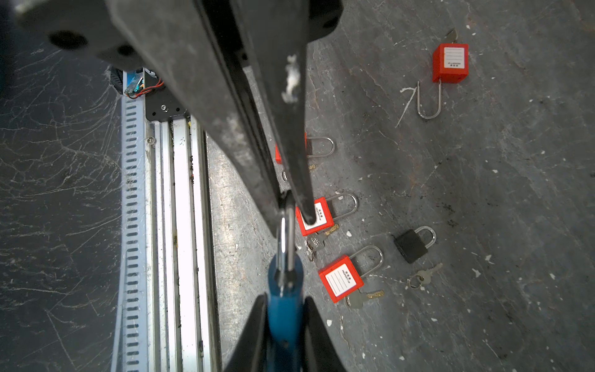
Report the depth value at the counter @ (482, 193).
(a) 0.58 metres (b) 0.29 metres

b

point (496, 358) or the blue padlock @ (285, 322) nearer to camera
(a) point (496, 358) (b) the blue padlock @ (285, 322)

b

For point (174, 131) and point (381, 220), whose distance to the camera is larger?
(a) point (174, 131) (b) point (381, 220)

a

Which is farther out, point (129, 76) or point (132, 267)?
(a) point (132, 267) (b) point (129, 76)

b

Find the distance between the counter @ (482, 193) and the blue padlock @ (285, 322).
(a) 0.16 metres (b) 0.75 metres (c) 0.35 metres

c

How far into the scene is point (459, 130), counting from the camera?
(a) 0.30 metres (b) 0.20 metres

a

